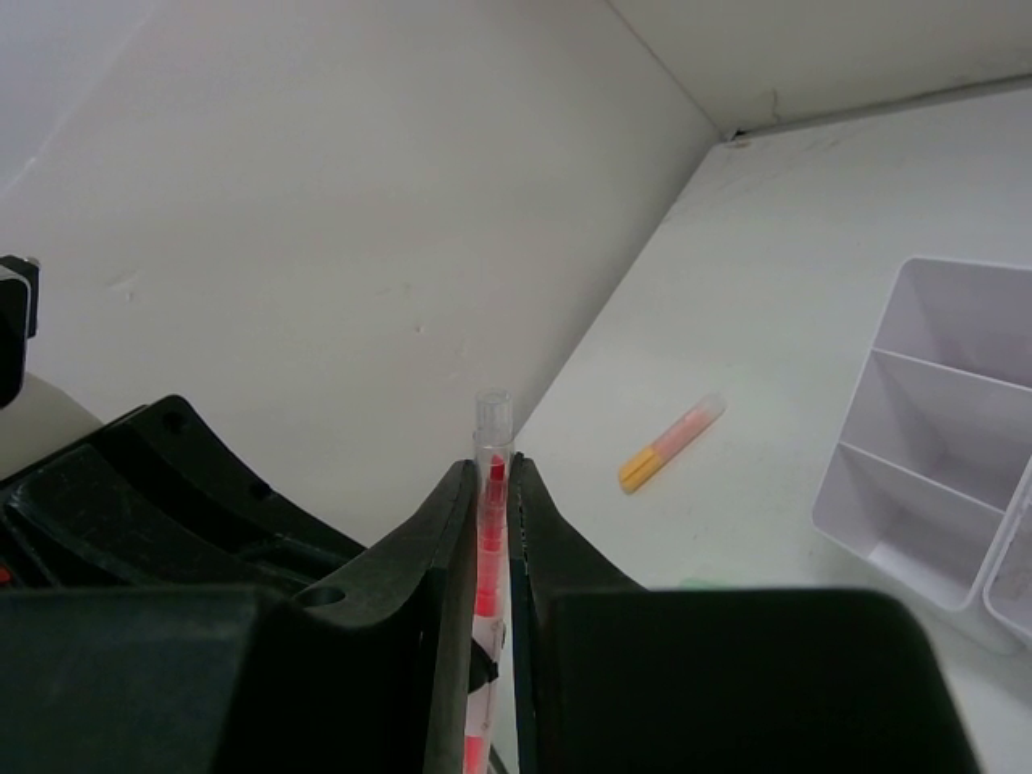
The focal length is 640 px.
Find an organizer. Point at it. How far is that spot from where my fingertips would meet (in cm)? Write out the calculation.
Where the fingertips would meet: pixel (496, 474), depth ≈ 14.9 cm
Organizer: pixel (923, 495), depth ≈ 33.2 cm
Forward = object depth - fingertip depth = 33.2 - 14.9 = 18.3 cm
Right of the fingertips ≈ 21.8 cm
Down from the fingertips ≈ 3.6 cm
Total distance = sqrt(forward^2 + right^2 + down^2) = sqrt(18.3^2 + 21.8^2 + 3.6^2) = 28.7 cm
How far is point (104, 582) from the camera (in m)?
0.150
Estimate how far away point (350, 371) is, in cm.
71.4
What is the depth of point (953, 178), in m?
0.508
